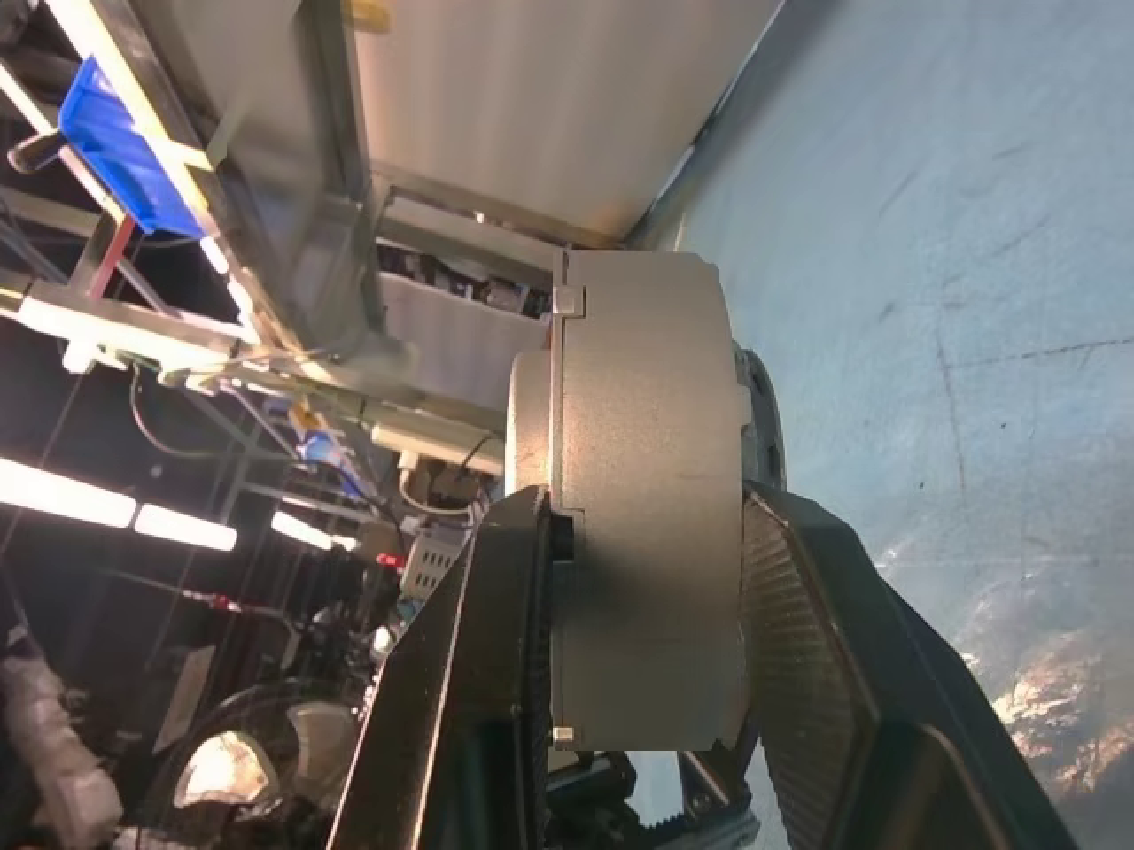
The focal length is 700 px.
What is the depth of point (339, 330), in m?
0.940
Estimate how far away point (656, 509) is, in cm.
9.1
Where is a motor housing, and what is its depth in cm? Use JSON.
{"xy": [644, 479], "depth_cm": 9.2}
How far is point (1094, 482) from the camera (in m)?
0.170
